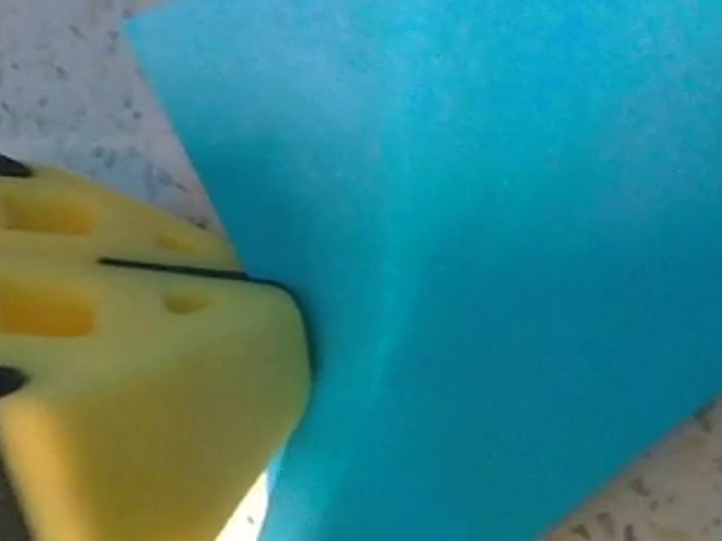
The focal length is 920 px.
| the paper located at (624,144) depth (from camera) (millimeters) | 74 |
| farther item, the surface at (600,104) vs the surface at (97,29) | surface at (97,29) |
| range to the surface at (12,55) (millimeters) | 143 |
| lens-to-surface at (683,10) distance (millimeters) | 69 |
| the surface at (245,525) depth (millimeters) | 118 |
